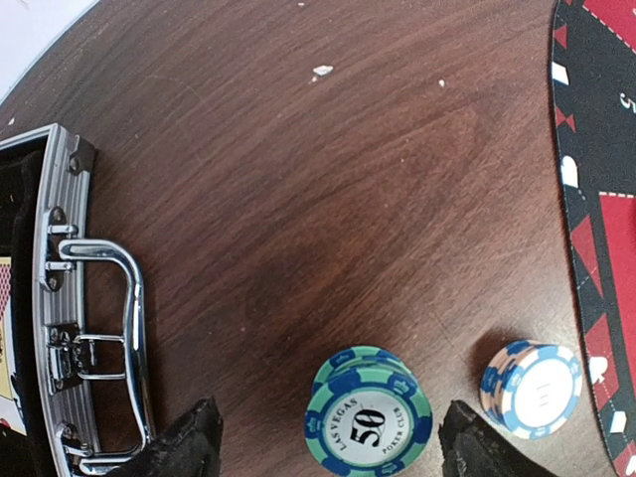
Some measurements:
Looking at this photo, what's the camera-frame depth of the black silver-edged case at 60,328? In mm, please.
109mm
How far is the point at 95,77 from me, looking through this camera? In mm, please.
146mm
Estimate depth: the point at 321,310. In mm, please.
128mm
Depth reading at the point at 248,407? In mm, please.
125mm
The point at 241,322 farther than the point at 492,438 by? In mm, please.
62mm
